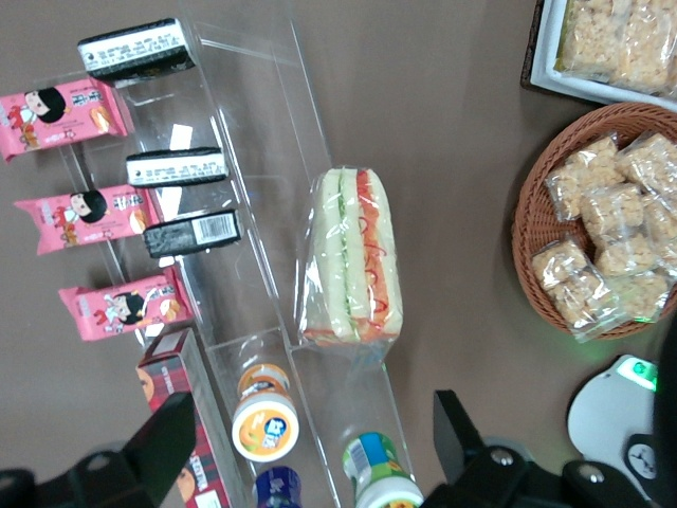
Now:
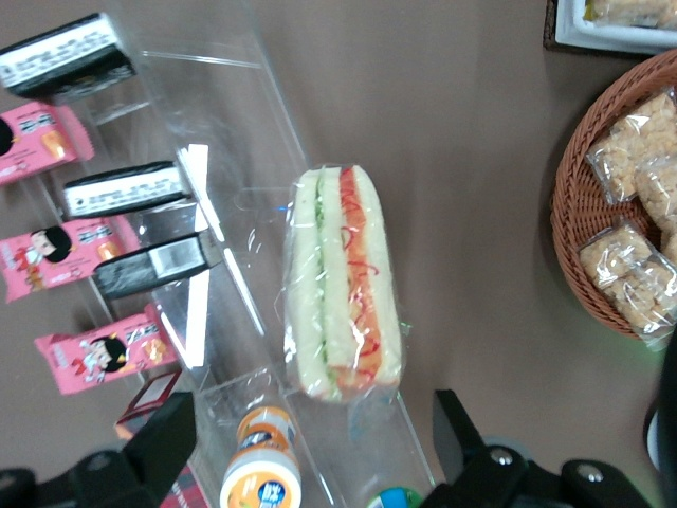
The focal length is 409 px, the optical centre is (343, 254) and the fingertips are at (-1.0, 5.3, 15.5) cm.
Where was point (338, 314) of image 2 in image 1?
[358, 281]
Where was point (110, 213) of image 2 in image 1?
[157, 185]
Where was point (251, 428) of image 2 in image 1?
[254, 378]
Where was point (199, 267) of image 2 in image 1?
[232, 238]
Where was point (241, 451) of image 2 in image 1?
[250, 393]
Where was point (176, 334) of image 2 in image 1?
[193, 296]
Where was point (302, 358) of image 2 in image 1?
[331, 310]
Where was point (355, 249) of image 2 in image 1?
[370, 235]
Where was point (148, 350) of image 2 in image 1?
[163, 308]
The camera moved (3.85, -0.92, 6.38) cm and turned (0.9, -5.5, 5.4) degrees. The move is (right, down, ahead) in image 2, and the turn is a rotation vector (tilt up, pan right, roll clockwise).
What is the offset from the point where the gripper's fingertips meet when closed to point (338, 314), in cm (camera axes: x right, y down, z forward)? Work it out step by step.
Match in image 1: (358, 281)
Lens distortion: small
With the camera's turn undone = (358, 281) rotated by (-0.9, 5.5, -5.4) degrees = (400, 284)
Disparity in x = 400 - 338 = 62 px
Pixels from centre = 400 - 343 = 57 px
Depth = (focal length * move right - pixels from centre * move ahead) / disparity = (409 * 3.85 - 57 * 6.38) / 62 = (1574.65 - 363.66) / 62 = 1210.99 / 62 = 19.5 cm
Right of the camera = (x - centre x) * depth / focal length = (338 - 343) * 19.5 / 409 = -0.2 cm
Down from the camera = (y - centre y) * depth / focal length = (314 - 254) * 19.5 / 409 = 2.9 cm
Offset = (right, down, depth) - fingertips = (-0.2, 2.9, 19.5) - (-1.0, 5.3, 15.5) = (0.8, -2.4, 4.0) cm
If I closed now, would that point be between the fingertips? no
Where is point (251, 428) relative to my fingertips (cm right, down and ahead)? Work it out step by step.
Match in image 1: (254, 378)
Lens distortion: small
With the camera's turn undone = (254, 378) rotated by (-0.9, 5.5, -5.4) degrees = (306, 389)
Disparity in x = 306 - 251 = 55 px
Pixels from centre = 306 - 343 = -37 px
Depth = (focal length * move right - pixels from centre * move ahead) / disparity = (409 * 3.85 - (-37) * 6.38) / 55 = (1574.65 - (-236.06)) / 55 = 1810.71 / 55 = 32.9 cm
Right of the camera = (x - centre x) * depth / focal length = (251 - 343) * 32.9 / 409 = -7.4 cm
Down from the camera = (y - centre y) * depth / focal length = (428 - 254) * 32.9 / 409 = 14.0 cm
Offset = (right, down, depth) - fingertips = (-7.4, 14.0, 32.9) - (-1.0, 5.3, 15.5) = (-6.4, 8.7, 17.4) cm
If I closed now, would that point be between the fingertips? no
